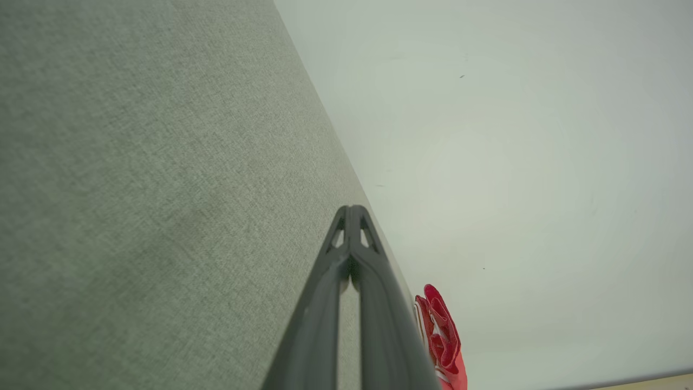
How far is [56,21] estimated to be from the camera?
96mm
